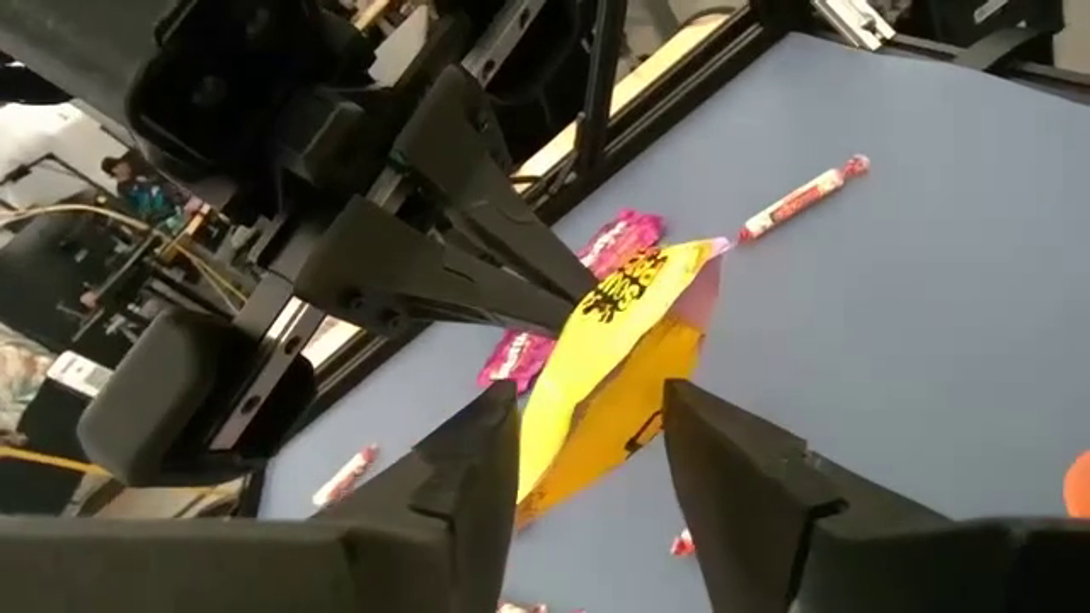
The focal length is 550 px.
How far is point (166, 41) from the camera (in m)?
0.103
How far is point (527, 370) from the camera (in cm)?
43.7
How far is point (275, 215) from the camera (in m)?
0.143
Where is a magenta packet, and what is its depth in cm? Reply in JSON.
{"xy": [516, 360], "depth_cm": 45.4}
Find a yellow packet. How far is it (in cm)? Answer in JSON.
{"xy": [625, 348], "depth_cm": 10.2}
